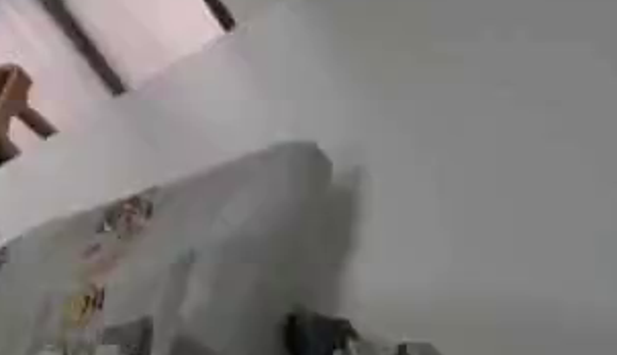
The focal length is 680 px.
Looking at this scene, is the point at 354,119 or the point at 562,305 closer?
the point at 562,305

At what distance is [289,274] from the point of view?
0.825 ft

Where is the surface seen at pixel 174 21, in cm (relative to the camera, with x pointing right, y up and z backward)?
(-36.6, 42.2, -181.0)

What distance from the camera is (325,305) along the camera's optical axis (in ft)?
0.791

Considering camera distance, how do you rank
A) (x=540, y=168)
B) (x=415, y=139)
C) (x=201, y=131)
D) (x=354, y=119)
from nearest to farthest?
(x=540, y=168), (x=415, y=139), (x=354, y=119), (x=201, y=131)

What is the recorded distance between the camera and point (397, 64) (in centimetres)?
35.8

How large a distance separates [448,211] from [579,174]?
0.043m

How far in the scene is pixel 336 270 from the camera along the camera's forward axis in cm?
25.3

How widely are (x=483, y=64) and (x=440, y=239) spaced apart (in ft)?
0.353

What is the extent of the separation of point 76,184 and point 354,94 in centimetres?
25.1

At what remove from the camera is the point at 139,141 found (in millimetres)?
495

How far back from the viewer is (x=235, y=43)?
552 millimetres

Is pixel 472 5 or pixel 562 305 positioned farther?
pixel 472 5

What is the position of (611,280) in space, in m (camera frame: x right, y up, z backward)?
(0.078, -0.027, -0.189)

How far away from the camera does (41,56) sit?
1.941 m

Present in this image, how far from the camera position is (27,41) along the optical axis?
1.919 metres

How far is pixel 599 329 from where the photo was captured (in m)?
0.179

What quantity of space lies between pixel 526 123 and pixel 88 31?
179.7 cm

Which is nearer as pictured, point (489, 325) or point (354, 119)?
point (489, 325)

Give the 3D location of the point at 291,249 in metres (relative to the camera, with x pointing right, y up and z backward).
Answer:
(-0.008, -0.028, -0.259)

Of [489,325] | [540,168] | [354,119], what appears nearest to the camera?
[489,325]

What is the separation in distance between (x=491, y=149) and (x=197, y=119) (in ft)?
0.819

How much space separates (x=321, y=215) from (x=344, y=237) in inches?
0.92
